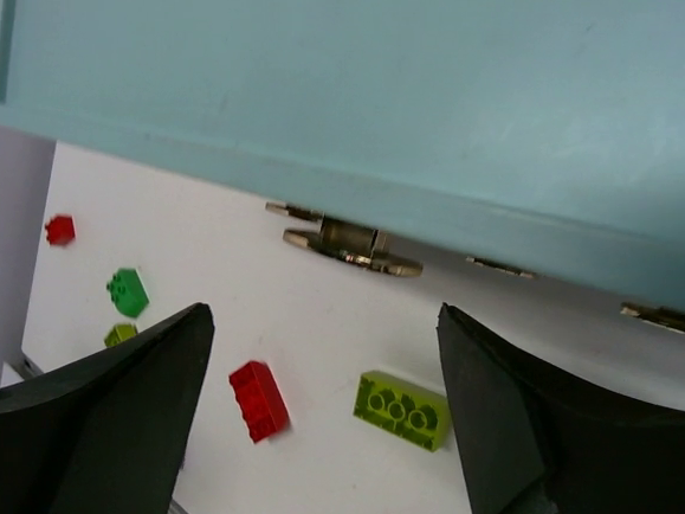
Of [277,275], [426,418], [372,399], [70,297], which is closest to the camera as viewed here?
[426,418]

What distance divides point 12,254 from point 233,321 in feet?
1.513

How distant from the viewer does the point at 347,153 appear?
0.086m

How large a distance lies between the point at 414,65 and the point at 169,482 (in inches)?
4.40

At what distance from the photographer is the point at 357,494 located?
1.141ft

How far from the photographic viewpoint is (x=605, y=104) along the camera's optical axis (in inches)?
2.44

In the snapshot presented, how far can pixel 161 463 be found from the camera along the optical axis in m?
0.109

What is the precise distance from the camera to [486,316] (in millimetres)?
299

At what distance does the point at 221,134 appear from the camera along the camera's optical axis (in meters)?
0.105

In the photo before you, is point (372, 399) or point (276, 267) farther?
point (276, 267)

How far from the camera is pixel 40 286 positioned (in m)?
0.659

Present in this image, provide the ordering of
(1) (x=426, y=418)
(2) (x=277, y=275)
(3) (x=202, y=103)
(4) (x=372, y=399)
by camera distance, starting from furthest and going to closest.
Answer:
(2) (x=277, y=275), (4) (x=372, y=399), (1) (x=426, y=418), (3) (x=202, y=103)

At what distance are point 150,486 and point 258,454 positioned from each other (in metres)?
0.330

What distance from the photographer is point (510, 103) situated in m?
0.069

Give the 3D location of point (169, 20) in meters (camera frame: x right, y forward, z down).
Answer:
(-0.044, 0.118, -0.060)

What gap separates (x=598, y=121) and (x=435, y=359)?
272mm

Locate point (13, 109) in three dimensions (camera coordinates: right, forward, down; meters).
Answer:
(-0.116, 0.164, -0.052)

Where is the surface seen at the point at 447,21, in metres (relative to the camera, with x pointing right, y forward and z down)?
(0.017, 0.076, -0.038)

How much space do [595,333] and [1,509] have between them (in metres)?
0.279

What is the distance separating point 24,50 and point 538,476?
0.200 metres

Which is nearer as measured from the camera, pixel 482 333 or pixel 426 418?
pixel 482 333

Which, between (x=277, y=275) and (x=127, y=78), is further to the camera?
(x=277, y=275)

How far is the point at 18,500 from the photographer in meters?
0.063
